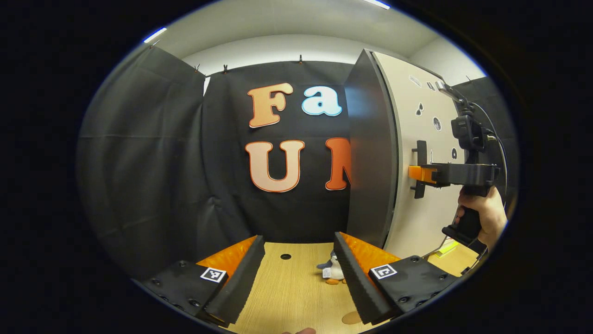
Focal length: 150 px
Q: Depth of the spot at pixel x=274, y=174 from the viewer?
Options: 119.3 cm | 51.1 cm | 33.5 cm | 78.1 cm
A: 78.1 cm
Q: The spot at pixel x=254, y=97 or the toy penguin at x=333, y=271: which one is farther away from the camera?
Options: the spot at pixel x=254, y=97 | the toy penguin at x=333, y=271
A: the spot at pixel x=254, y=97
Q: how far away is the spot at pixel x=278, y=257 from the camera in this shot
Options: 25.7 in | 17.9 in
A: 25.7 in
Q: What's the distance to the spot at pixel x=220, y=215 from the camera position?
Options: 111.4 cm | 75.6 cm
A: 75.6 cm
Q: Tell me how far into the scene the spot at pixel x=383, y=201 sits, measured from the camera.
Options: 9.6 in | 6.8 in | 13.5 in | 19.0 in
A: 13.5 in
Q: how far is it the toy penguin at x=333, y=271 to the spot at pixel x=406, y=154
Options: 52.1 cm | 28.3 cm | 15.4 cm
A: 52.1 cm
